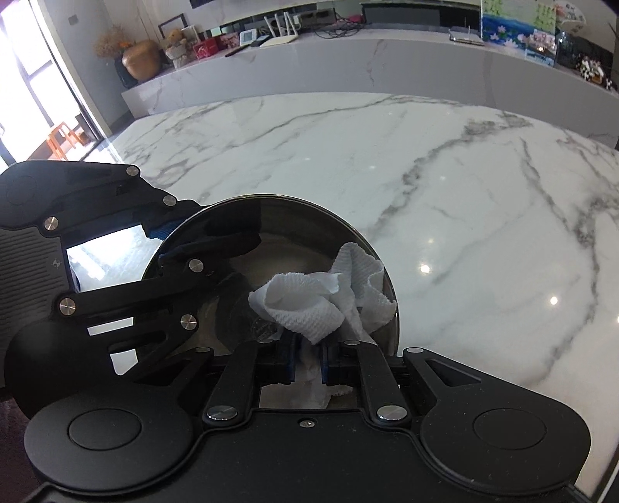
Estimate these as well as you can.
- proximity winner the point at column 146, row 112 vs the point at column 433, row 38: the point at column 433, row 38
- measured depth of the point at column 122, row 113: 203 centimeters
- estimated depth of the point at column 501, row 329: 17 centimeters
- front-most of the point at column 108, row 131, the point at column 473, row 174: the point at column 473, row 174
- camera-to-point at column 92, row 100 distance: 173 centimeters
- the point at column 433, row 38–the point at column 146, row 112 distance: 225 centimeters
